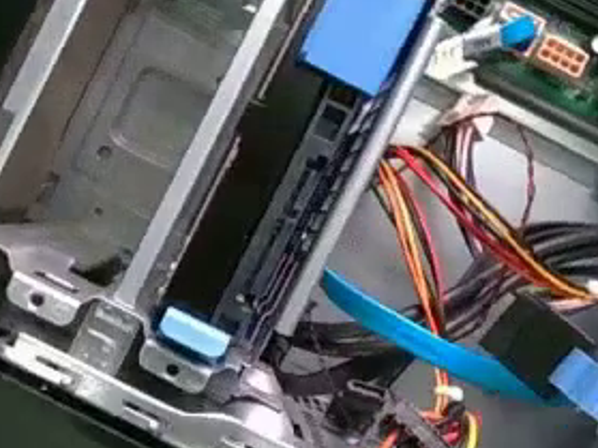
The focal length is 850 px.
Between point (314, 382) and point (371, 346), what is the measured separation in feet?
0.080

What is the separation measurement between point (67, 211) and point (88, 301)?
0.527 feet

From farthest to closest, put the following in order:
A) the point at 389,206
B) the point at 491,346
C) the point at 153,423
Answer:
the point at 389,206
the point at 153,423
the point at 491,346

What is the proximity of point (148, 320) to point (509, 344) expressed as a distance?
8.7 cm

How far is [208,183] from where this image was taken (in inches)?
8.30

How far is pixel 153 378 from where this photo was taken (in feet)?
0.674

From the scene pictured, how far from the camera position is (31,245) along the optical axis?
0.739ft

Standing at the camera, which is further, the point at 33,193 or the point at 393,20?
the point at 33,193

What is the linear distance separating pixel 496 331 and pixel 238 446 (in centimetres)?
6.6

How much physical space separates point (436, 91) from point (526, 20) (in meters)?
0.066

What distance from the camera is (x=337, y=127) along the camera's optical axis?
0.713 ft

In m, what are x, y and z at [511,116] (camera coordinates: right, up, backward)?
(0.089, 0.045, -0.368)

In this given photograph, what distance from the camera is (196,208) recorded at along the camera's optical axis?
0.211 metres

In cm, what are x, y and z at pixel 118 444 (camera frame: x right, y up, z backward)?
(-4.1, -5.0, -18.8)

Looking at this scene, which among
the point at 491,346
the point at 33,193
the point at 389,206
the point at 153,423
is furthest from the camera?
the point at 33,193

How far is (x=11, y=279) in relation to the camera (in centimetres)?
20.0

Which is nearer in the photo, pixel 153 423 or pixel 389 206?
pixel 153 423

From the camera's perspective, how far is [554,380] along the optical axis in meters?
0.159

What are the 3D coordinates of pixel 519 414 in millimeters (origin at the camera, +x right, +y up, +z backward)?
(95, -83, -375)

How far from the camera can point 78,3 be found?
191 millimetres

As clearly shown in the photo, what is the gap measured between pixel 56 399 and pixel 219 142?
0.073m

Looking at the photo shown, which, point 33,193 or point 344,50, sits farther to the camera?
point 33,193

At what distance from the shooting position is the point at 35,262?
215 millimetres
